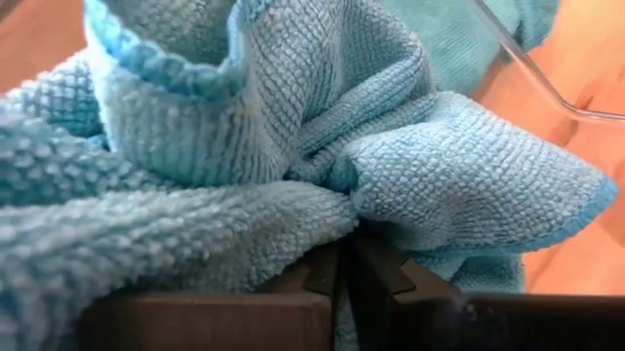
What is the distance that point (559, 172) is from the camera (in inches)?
3.20

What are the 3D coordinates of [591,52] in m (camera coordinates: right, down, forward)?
(0.144, -0.066, 0.163)

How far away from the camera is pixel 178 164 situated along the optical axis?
0.066 meters

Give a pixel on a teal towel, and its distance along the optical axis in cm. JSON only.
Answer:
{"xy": [322, 146], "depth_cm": 9.3}

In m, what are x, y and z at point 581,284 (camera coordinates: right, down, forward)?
(0.149, 0.059, 0.175)

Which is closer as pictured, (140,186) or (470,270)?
(140,186)

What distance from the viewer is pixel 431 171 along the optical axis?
7.8 cm

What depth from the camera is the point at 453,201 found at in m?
0.080

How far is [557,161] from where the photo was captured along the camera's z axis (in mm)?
83

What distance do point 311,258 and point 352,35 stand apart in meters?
0.069

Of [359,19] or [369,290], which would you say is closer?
[369,290]

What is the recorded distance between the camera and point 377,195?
7.8 centimetres

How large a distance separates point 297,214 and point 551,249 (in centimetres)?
16.4

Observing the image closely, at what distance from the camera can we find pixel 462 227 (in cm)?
8.4

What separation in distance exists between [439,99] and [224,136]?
7.0 centimetres

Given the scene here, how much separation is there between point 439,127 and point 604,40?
0.153m

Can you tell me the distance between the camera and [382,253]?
7.5cm

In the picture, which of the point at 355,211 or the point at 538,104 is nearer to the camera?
the point at 355,211
